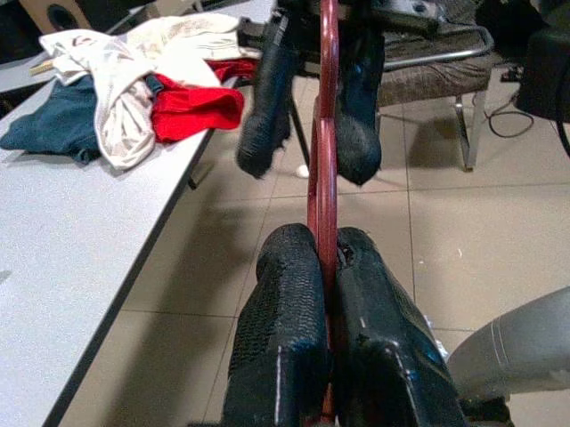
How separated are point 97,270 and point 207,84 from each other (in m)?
0.393

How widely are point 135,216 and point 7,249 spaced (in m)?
0.207

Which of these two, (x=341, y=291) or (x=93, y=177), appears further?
(x=93, y=177)

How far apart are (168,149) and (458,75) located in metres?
0.997

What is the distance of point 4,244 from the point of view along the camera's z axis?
1.728ft

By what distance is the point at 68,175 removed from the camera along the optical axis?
0.609 m

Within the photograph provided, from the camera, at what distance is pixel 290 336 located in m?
0.058

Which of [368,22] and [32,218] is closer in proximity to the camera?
[368,22]

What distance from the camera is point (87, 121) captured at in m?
0.626

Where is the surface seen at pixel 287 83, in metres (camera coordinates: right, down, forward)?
(-0.001, -0.063, 0.173)

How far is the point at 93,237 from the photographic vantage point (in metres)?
0.476

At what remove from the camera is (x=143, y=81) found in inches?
25.44

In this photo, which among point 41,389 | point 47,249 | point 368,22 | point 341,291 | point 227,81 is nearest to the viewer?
point 341,291

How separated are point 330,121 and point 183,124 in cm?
56.8

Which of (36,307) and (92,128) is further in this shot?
(92,128)

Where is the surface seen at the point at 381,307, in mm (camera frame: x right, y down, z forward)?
(16, 16, 63)

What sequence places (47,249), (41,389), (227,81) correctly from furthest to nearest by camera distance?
(227,81)
(47,249)
(41,389)

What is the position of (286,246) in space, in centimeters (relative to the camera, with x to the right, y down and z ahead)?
(0.0, 0.7, 7.8)

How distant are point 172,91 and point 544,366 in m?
0.685

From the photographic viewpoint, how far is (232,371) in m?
0.061

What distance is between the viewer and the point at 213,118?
617 millimetres

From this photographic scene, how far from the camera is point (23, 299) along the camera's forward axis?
433 mm

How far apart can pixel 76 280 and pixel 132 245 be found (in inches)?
2.93
